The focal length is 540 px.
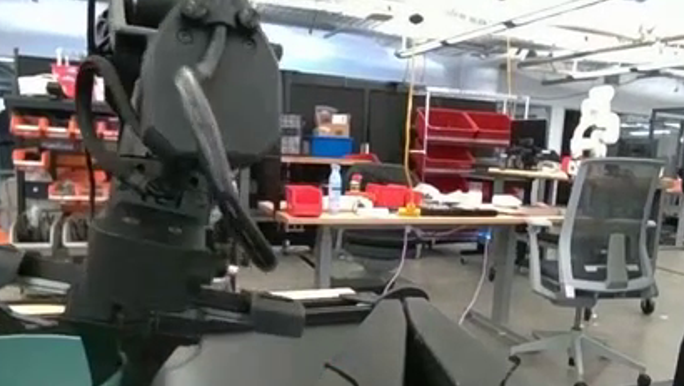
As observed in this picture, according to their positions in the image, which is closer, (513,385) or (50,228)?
(513,385)

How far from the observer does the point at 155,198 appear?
28.4 centimetres

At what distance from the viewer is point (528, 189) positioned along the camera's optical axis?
3533 millimetres

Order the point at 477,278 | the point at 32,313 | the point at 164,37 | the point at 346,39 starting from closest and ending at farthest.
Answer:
the point at 164,37
the point at 32,313
the point at 477,278
the point at 346,39

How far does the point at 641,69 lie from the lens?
5.010 metres

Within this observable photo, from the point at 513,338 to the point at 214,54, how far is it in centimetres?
267.2

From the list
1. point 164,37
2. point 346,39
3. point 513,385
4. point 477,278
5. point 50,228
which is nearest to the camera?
point 513,385

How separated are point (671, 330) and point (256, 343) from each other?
121.81 inches

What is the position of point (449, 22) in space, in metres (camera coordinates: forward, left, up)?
(4.957, -0.982, 1.543)

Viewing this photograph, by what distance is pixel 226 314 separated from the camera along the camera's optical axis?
0.978 ft

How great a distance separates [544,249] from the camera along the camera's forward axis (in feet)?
8.048

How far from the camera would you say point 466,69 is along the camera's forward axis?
5.068 m

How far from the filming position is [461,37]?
491.3 centimetres

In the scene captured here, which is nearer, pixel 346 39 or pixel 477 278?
pixel 477 278

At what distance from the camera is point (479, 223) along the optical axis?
2401 millimetres

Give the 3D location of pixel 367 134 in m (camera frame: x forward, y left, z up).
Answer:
(4.002, -0.193, 0.427)

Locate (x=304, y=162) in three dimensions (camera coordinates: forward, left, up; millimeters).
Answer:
(3499, 241, 190)

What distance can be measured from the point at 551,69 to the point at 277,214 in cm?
386.6

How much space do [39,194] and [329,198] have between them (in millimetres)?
1097

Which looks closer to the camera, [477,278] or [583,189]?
[583,189]

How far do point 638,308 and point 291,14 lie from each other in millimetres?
3568

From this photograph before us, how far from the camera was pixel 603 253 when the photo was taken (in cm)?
228.3

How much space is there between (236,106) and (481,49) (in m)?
5.138
